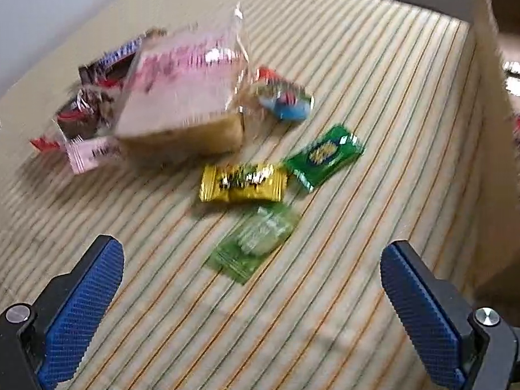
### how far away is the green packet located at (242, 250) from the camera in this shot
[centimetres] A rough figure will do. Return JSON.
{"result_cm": 17}

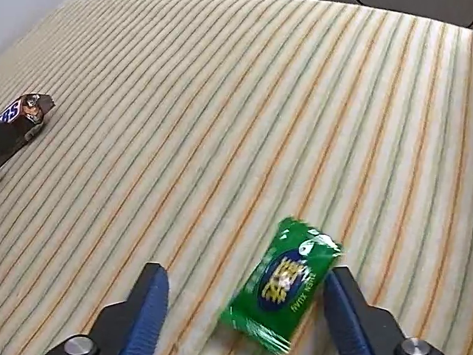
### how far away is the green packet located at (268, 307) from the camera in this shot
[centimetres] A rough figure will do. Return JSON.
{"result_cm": 11}

